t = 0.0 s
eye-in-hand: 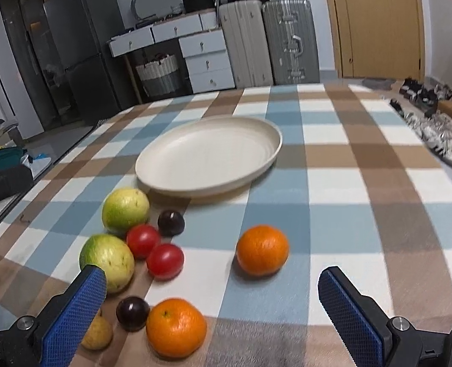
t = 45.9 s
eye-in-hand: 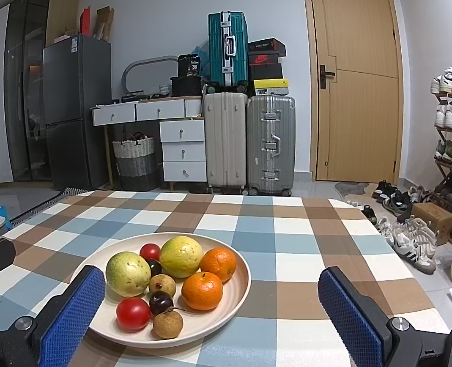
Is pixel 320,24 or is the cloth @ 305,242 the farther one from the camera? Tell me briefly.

Pixel 320,24 is the farther one.

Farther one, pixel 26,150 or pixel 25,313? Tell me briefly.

That would be pixel 26,150.

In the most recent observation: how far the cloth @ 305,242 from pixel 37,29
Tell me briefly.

My estimate is 322.9 centimeters.

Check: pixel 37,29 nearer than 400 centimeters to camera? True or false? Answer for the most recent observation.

true

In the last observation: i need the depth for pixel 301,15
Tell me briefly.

Somewhere near 207.4 centimeters.

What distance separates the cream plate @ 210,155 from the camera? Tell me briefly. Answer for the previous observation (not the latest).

It's roughly 36.9 centimeters from the lens.

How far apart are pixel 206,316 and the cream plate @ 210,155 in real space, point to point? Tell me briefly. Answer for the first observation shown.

They're about 23.7 centimeters apart.

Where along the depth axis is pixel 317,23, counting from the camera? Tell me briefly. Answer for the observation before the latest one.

Roughly 186.0 centimeters from the viewpoint.

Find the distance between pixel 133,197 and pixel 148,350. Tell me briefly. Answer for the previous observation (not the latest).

Around 14.9 centimeters, point to point.

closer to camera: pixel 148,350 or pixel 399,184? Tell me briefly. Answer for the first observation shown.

Pixel 148,350 is closest.

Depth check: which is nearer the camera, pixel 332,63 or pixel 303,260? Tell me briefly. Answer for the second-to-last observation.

Pixel 303,260 sits closer.

